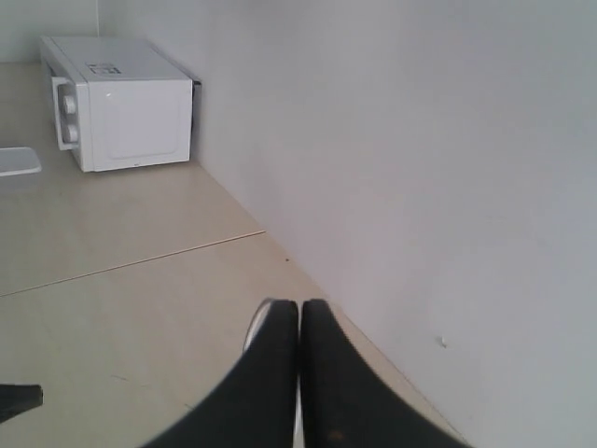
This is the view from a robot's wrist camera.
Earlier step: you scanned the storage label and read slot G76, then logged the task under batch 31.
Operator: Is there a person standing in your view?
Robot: No
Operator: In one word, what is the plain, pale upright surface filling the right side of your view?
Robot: Wall
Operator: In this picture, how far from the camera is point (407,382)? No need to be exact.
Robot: ~81 centimeters
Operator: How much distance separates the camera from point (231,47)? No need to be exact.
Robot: ~109 centimeters
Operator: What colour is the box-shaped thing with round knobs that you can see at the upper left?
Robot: White
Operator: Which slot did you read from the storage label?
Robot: G76
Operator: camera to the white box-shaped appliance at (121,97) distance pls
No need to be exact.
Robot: ~116 centimeters
